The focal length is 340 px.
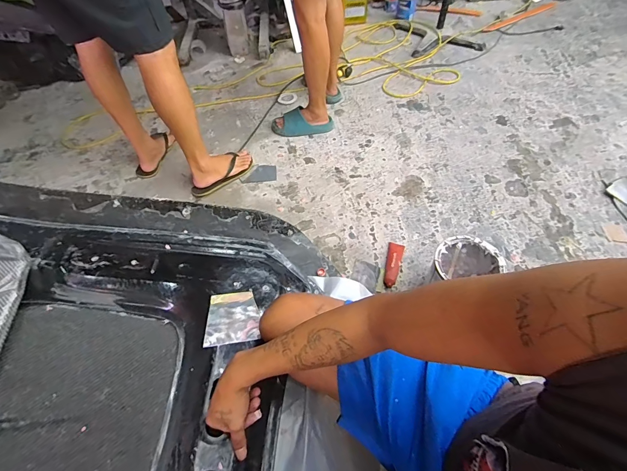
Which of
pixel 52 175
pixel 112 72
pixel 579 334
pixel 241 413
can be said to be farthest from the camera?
pixel 52 175

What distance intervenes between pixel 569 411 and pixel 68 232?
0.817m

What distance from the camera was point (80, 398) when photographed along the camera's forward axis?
0.575 m

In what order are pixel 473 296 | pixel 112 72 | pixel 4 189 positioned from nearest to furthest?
1. pixel 473 296
2. pixel 4 189
3. pixel 112 72

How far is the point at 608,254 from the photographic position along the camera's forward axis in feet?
3.403

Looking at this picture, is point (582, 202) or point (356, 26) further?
point (356, 26)

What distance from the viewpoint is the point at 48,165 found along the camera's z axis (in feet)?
4.611

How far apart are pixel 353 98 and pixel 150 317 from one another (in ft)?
4.336

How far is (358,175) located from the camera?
1287 millimetres

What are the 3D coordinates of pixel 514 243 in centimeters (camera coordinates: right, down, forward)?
(64.5, 2.7, 107.7)

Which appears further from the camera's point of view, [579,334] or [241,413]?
[241,413]

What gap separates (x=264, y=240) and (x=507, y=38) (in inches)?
71.80

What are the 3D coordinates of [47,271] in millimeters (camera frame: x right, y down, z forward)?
(-502, 68, 633)

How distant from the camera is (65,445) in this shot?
21.08 inches

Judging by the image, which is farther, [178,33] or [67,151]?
[178,33]

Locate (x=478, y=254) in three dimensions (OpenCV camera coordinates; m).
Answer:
(0.435, 0.051, 0.884)

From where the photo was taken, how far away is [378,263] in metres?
1.055

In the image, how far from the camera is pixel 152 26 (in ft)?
2.969

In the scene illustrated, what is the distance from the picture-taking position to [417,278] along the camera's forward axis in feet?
3.374

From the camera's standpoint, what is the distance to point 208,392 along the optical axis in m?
0.560

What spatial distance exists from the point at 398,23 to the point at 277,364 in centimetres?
205.1

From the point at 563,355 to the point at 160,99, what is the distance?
1.145 metres

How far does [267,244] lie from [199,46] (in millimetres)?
1614
